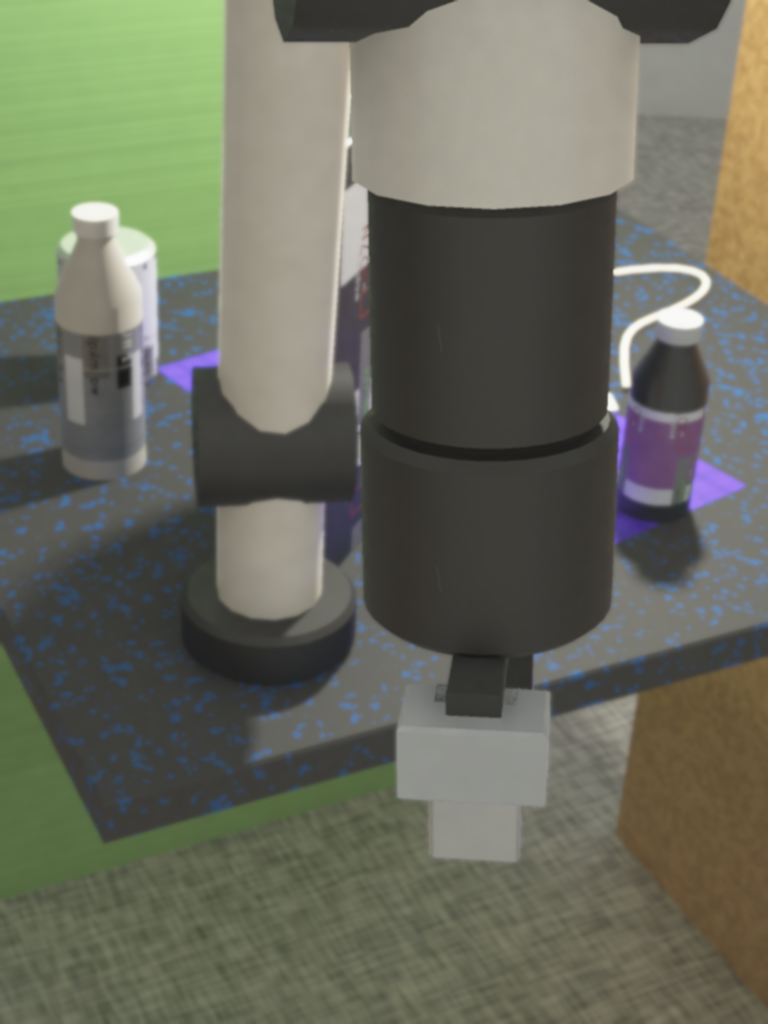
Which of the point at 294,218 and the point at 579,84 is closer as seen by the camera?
the point at 579,84

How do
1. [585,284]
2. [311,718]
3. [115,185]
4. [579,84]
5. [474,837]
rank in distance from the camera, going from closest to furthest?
[579,84] → [585,284] → [474,837] → [311,718] → [115,185]

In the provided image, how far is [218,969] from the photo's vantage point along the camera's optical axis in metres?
2.008

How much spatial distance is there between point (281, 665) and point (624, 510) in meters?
0.317

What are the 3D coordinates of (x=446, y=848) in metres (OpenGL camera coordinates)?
(0.015, -0.080, -0.417)

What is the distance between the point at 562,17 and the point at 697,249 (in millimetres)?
3662

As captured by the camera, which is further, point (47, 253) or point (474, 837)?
point (47, 253)

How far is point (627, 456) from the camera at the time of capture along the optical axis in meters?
1.209

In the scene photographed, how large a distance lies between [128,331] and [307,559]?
0.825ft

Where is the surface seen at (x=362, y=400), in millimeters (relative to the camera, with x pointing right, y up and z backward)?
(-14, 71, -1115)

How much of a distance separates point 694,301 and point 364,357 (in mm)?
530

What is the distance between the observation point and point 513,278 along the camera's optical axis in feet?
1.218

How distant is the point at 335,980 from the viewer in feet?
6.571

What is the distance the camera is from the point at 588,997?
2000mm

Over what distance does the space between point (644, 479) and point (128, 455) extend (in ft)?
1.186

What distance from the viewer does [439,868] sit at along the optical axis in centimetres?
216.9

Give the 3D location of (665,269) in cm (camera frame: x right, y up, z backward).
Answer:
(25.7, 22.1, -159.3)

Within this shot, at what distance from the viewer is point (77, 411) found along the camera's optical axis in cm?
120.7

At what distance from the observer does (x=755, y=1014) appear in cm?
199.1

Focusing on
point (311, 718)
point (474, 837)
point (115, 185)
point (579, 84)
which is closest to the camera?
point (579, 84)

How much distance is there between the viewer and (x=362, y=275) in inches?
41.73

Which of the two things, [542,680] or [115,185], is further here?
[115,185]

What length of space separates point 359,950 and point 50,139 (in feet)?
3.265
